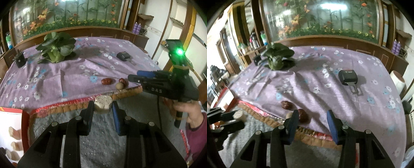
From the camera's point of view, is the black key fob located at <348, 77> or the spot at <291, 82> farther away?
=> That would be the spot at <291, 82>.
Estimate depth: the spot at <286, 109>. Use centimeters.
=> About 17.2 centimeters from the camera.
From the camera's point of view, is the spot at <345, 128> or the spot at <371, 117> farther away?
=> I think the spot at <371, 117>.
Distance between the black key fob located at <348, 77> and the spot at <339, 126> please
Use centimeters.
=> Around 15.4 centimeters.
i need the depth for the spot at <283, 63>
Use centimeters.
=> 29.8 centimeters, roughly.
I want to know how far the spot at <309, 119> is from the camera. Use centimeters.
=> 15.1 centimeters.
